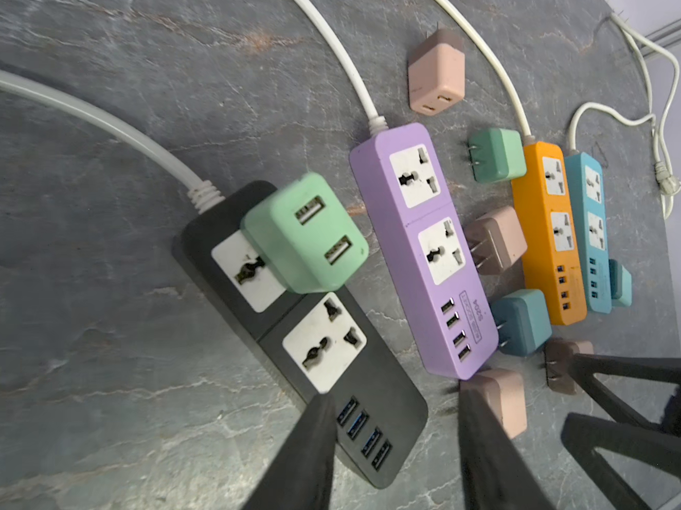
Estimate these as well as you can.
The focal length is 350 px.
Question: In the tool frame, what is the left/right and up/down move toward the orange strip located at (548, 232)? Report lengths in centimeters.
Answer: Right: 14.4 centimeters, then down: 6.5 centimeters.

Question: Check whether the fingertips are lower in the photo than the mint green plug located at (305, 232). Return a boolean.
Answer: True.

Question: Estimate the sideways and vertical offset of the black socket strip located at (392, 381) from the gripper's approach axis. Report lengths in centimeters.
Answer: Right: 0.3 centimeters, then down: 7.6 centimeters.

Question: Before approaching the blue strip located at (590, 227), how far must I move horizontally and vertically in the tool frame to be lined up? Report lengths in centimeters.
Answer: Right: 21.3 centimeters, then down: 8.6 centimeters.

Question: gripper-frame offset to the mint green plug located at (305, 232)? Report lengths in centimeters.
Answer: Left: 3.0 centimeters, then up: 2.5 centimeters, then forward: 5.0 centimeters.

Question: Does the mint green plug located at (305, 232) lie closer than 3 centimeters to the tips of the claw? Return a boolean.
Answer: False

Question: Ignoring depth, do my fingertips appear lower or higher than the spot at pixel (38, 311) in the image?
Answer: Lower.

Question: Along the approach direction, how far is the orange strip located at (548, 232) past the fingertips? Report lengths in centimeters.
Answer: 20.8 centimeters.

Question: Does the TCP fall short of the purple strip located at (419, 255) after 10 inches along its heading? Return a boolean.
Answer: False

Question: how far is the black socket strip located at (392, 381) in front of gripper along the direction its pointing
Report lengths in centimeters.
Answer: 7.2 centimeters.

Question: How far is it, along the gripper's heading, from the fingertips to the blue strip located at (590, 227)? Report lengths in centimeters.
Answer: 25.5 centimeters.

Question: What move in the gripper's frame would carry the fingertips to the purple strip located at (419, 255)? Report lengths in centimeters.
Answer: Right: 2.0 centimeters, then down: 3.1 centimeters, then forward: 12.3 centimeters.

